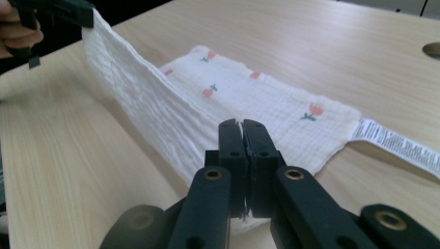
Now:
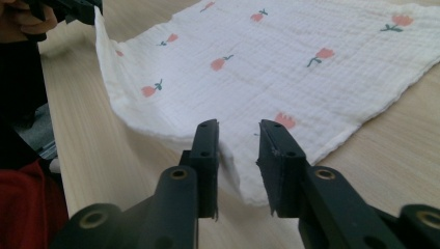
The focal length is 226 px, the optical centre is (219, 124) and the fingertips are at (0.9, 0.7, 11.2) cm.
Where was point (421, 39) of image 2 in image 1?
[327, 130]
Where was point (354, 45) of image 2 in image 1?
[281, 130]
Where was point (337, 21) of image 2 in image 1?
[271, 104]
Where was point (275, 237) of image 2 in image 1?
out of view
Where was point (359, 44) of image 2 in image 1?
[285, 130]
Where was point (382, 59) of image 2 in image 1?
[299, 147]
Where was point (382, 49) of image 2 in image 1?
[300, 136]
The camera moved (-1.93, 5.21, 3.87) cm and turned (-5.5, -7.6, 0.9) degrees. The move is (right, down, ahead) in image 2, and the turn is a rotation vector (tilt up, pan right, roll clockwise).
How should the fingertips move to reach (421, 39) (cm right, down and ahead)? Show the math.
Match in image 1: (327, 130)
Lens distortion: small
Without the rotation = (327, 130) rotated by (5.5, 7.6, -0.9) degrees = (367, 106)
Shift in y = 106 − 39 = 67 px
Pixels from centre = 106 − 124 = -18 px
Depth = (focal length × move down − pixels from centre × move ahead) / shift = (226 × 5.21 − (-18) × 3.87) / 67 = (1177.46 − (-69.66)) / 67 = 1247.12 / 67 = 18.6 cm
Right of the camera = (x − centre x) × depth / focal length = (421 − 219) × 18.6 / 226 = 16.6 cm
Down from the camera = (y − centre y) × depth / focal length = (39 − 124) × 18.6 / 226 = -7.0 cm
Offset = (right, down, depth) − fingertips = (16.6, -7.0, 18.6) − (0.9, 0.7, 11.2) = (15.7, -7.7, 7.4) cm
If I closed now, would that point be between the fingertips? no
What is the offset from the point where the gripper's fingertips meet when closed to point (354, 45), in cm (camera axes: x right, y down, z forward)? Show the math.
Match in image 1: (281, 130)
Lens distortion: small
Without the rotation = (281, 130) rotated by (5.5, 7.6, -0.9) degrees = (315, 107)
Shift in y = 107 − 45 = 62 px
Pixels from centre = 107 − 124 = -17 px
Depth = (focal length × move down − pixels from centre × move ahead) / shift = (226 × 5.21 − (-17) × 3.87) / 62 = (1177.46 − (-65.79)) / 62 = 1243.25 / 62 = 20.1 cm
Right of the camera = (x − centre x) × depth / focal length = (354 − 219) × 20.1 / 226 = 12.0 cm
Down from the camera = (y − centre y) × depth / focal length = (45 − 124) × 20.1 / 226 = -7.0 cm
Offset = (right, down, depth) − fingertips = (12.0, -7.0, 20.1) − (0.9, 0.7, 11.2) = (11.1, -7.7, 8.9) cm
If I closed now, would that point be between the fingertips? no
